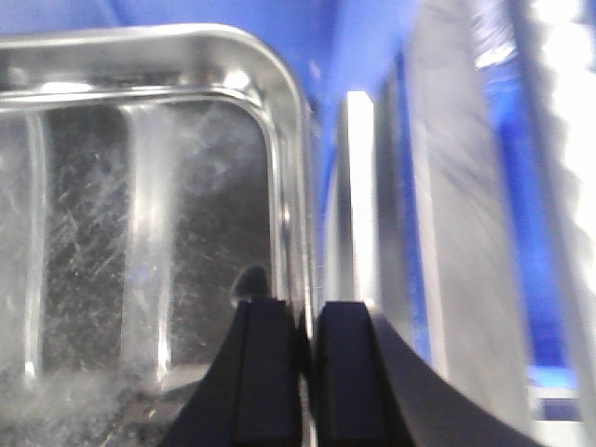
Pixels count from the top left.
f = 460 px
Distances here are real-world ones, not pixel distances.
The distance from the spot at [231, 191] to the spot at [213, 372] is 8.0 centimeters.
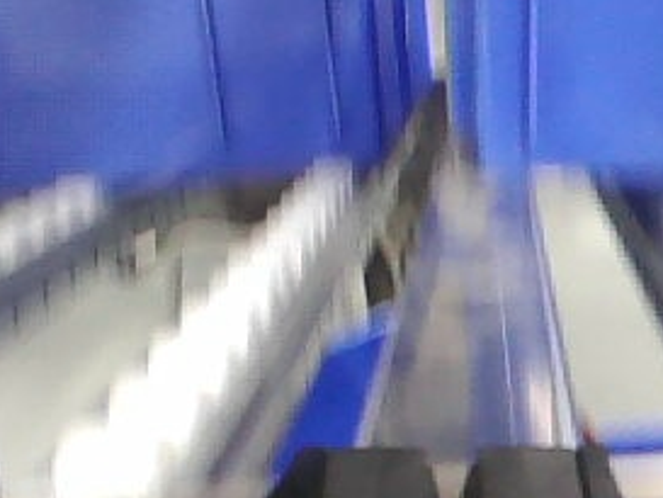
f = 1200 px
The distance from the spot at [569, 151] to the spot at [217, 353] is 15.9 centimeters.
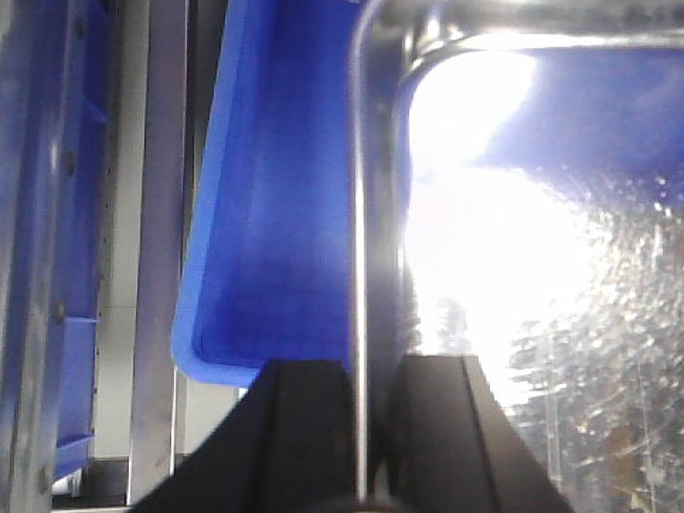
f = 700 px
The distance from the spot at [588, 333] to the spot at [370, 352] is 7.6 centimeters.
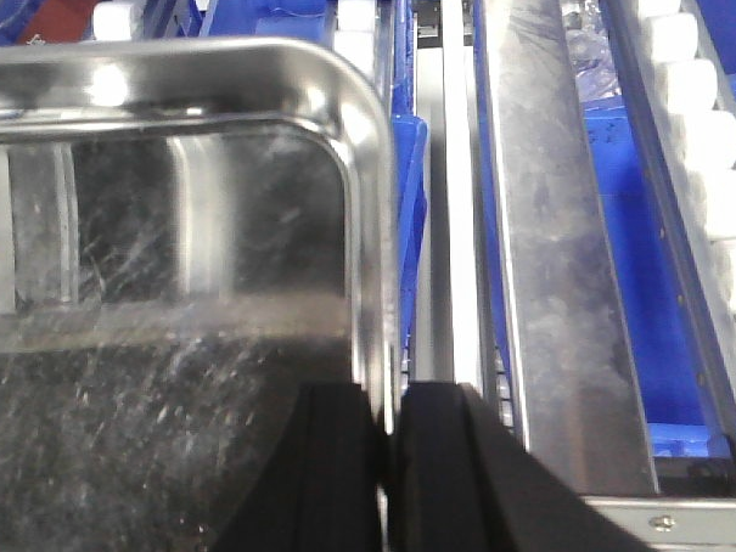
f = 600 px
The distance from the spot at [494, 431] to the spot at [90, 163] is 15.1 centimeters.
